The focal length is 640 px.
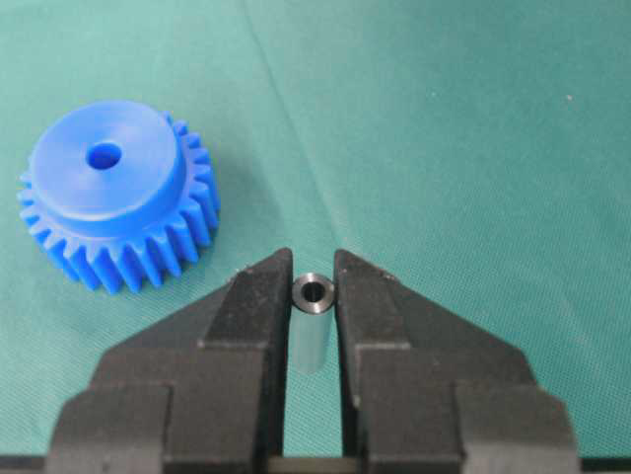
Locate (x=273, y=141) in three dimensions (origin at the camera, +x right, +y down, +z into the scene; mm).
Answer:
(-18, -51, 310)

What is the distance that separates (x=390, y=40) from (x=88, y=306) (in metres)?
0.206

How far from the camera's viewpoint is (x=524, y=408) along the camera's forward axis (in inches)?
3.18

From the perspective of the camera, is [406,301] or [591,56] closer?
[406,301]

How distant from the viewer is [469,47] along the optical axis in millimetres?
340

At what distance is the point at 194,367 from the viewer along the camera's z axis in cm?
8.8

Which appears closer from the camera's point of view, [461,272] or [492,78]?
[461,272]

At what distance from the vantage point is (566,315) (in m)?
0.263

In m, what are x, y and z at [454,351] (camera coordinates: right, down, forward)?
(0.021, 0.015, 0.095)

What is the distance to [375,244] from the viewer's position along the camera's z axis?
281 millimetres

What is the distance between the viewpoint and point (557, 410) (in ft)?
0.264

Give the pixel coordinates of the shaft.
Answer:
(314,327)

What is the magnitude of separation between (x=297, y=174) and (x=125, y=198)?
0.287ft

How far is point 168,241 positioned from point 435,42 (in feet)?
0.609

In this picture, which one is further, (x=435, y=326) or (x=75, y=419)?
(x=435, y=326)

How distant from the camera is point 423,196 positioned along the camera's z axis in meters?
0.294

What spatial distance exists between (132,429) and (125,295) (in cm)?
20.0

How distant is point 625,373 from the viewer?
251 millimetres
